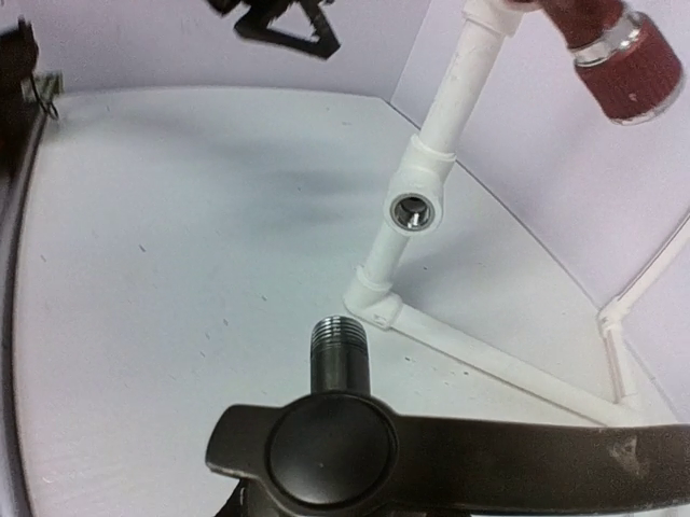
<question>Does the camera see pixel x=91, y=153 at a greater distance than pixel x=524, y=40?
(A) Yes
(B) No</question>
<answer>B</answer>
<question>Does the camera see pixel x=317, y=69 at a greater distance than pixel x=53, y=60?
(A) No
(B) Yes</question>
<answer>B</answer>
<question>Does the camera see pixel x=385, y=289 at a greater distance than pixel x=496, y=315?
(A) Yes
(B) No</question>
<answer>B</answer>
